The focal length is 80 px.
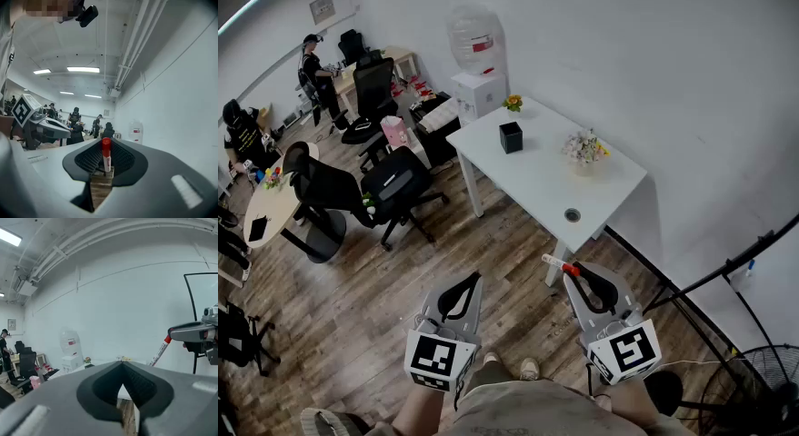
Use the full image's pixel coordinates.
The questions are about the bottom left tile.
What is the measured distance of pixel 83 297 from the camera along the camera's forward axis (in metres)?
1.37

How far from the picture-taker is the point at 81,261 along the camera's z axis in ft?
4.65

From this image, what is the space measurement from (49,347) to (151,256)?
10.104 feet

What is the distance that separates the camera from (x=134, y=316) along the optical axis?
3.321 ft

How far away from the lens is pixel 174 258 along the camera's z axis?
68.2cm

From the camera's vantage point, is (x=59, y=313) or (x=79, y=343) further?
(x=59, y=313)

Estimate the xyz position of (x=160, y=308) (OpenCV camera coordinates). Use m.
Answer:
(0.659, -0.236, 0.864)

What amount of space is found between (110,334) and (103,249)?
66.64 inches

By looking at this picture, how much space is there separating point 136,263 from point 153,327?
3.301 ft

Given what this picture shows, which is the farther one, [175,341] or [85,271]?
[85,271]

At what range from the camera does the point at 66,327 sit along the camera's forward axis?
4.347 ft

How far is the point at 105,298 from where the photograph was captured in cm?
118.6

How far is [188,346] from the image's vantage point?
13.6 cm

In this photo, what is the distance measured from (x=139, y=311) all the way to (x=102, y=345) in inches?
29.03

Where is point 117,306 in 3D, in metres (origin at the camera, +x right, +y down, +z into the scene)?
(0.121, -0.299, 1.108)

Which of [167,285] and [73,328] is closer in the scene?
[167,285]

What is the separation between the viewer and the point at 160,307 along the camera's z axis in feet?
2.83

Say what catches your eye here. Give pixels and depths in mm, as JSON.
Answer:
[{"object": "marker", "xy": [160, 351], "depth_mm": 167}]
